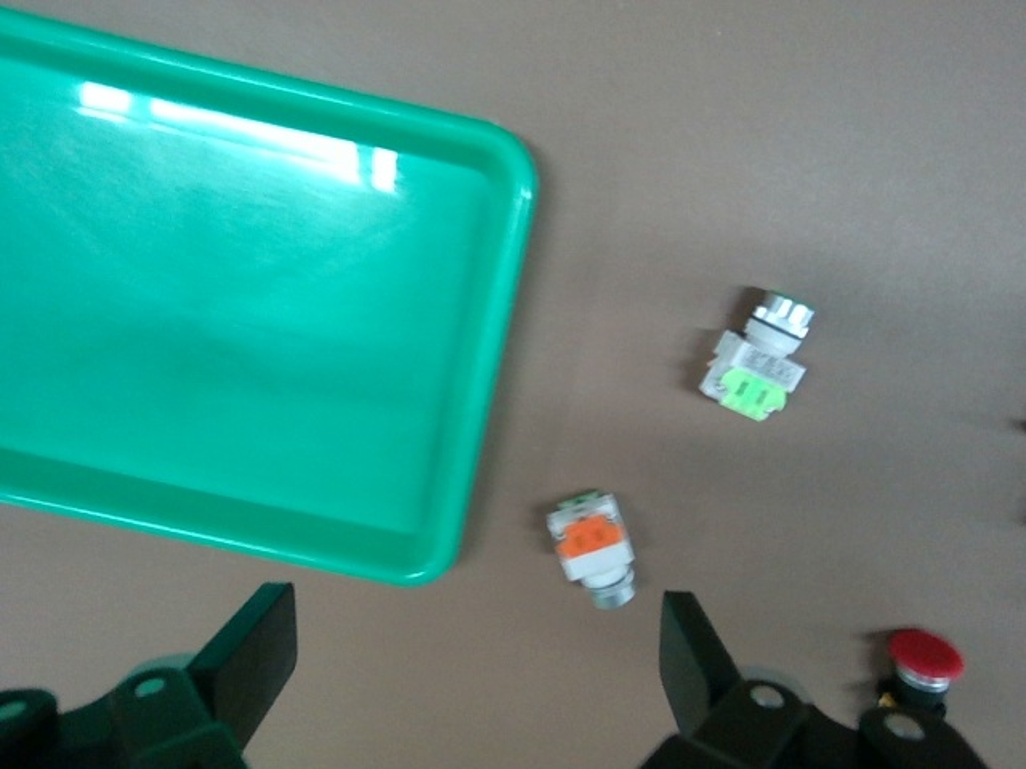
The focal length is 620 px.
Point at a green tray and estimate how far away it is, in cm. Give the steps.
Position in the image: (242, 319)
Opposite edges: (172, 536), (276, 73)
Size in the image = sqrt((276 - 172)**2 + (536 - 73)**2) = 475 px
Actual size ~ 25.1 cm
Distance = focal length * actual size / size in the image = 620 * 25.1 / 475 = 32.8 cm
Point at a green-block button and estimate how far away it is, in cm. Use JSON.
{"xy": [759, 372], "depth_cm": 31.2}
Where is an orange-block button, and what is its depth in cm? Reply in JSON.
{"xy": [590, 545], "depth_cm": 34.3}
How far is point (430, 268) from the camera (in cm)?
32.5
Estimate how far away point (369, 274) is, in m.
0.326
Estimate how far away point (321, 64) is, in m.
0.298
